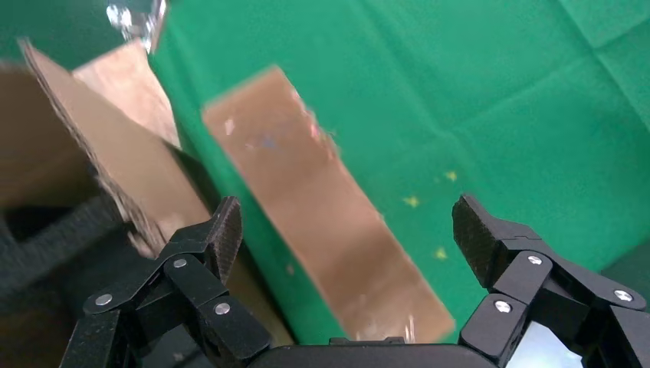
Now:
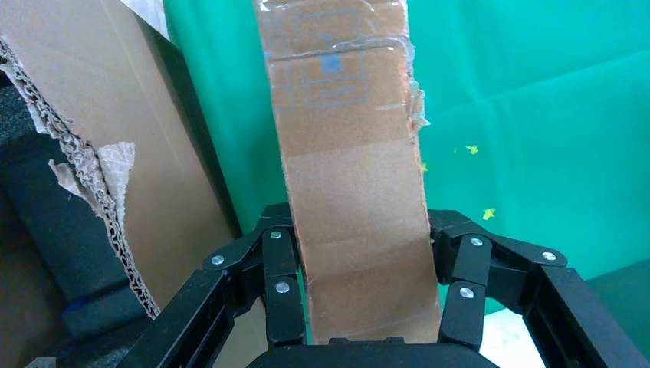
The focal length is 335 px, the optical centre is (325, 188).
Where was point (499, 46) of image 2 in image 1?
[444, 91]
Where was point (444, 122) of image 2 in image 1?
[419, 159]
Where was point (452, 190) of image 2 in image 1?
[445, 214]
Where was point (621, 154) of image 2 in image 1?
[580, 149]
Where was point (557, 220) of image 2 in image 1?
[549, 219]
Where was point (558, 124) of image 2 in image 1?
[515, 138]
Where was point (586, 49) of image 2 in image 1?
[514, 76]
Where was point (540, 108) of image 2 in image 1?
[495, 129]
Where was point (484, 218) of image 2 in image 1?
hidden
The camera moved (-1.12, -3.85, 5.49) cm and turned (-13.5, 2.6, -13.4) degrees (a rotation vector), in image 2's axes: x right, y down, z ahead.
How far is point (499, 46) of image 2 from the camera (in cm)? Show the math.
Same point in image 1: (444, 91)
Lens distortion: small
With the camera's turn undone = (444, 91) rotated by (13.5, -2.6, 13.4) degrees = (467, 33)
Parallax in x = 467 − 499 = -32 px
Pixels from centre = 467 − 325 = 142 px
Depth = (focal length × move right − pixels from centre × move ahead) ÷ parallax = (335 × (-1.12) − 142 × 5.49) ÷ (-32) = (-375.2 − 779.58) ÷ (-32) = -1154.78 ÷ (-32) = 36.1 cm
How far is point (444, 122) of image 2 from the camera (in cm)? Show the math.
Same point in image 1: (419, 159)
Lens distortion: small
With the camera's turn undone = (419, 159) rotated by (13.5, -2.6, 13.4) degrees = (420, 100)
Parallax in x = 420 − 444 = -24 px
Pixels from centre = 420 − 325 = 95 px
Depth = (focal length × move right − pixels from centre × move ahead) ÷ parallax = (335 × (-1.12) − 95 × 5.49) ÷ (-24) = (-375.2 − 521.55) ÷ (-24) = -896.75 ÷ (-24) = 37.4 cm
